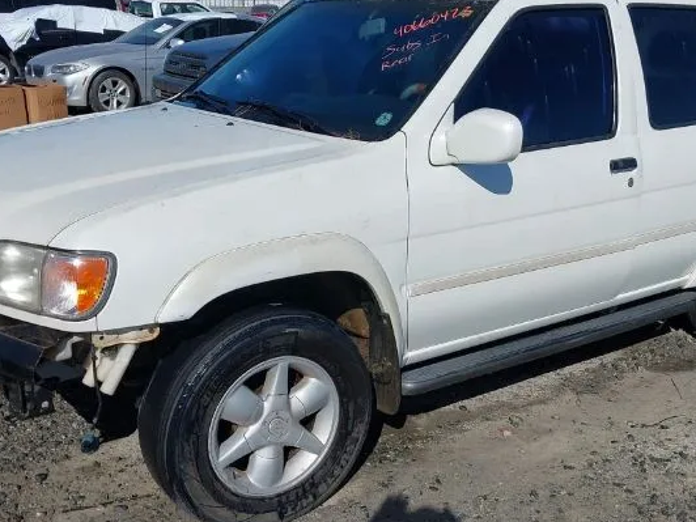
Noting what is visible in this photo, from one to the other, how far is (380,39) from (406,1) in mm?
252

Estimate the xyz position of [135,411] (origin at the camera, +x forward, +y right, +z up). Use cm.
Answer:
(439, -100, -70)

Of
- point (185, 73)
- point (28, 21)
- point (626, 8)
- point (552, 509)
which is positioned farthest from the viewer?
point (28, 21)

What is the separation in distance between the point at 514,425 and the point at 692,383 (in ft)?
3.89

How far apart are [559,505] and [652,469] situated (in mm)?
568

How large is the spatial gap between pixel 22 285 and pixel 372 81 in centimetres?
164

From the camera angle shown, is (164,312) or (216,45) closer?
(164,312)

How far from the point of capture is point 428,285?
3.64 meters

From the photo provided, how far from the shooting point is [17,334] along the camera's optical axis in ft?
10.1

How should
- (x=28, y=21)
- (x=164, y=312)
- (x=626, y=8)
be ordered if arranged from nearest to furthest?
(x=164, y=312) → (x=626, y=8) → (x=28, y=21)

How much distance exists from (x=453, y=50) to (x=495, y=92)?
0.80 feet

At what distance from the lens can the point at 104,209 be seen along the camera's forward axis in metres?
2.98

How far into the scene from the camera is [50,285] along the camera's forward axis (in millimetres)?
2926

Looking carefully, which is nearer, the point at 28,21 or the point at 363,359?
the point at 363,359

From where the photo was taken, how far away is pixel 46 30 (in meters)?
17.6

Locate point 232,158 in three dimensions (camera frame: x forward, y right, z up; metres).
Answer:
(3.39, -0.42, 0.37)

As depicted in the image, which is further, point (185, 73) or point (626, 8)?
point (185, 73)

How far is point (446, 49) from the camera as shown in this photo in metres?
3.76

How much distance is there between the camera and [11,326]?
3.11 metres

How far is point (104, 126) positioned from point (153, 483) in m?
1.53

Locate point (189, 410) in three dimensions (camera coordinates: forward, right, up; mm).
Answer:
(3115, -529, -496)

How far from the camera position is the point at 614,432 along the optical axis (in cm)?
433

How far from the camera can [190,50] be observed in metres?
12.1
